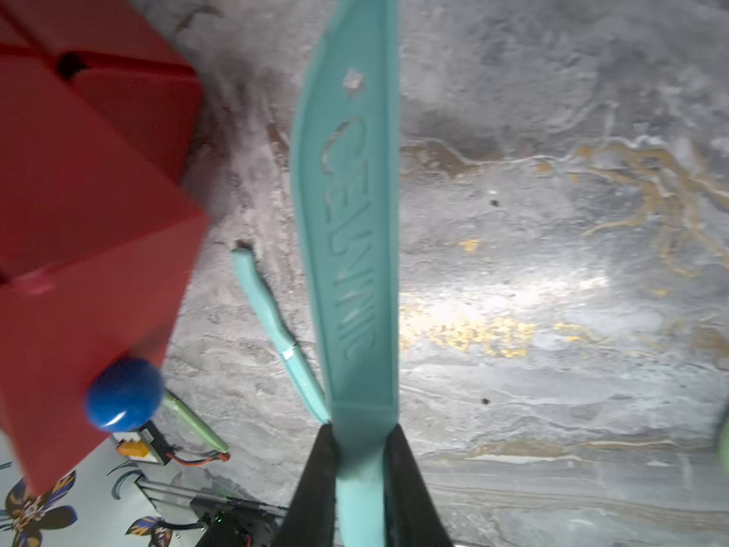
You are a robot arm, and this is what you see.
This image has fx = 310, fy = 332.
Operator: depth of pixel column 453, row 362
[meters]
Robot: About 0.197 meters
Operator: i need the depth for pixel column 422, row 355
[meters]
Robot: About 0.204 meters
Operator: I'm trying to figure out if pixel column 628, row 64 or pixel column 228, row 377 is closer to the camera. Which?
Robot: Pixel column 628, row 64
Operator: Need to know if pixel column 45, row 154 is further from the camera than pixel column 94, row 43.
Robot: No
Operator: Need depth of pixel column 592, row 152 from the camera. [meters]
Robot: About 0.128 meters
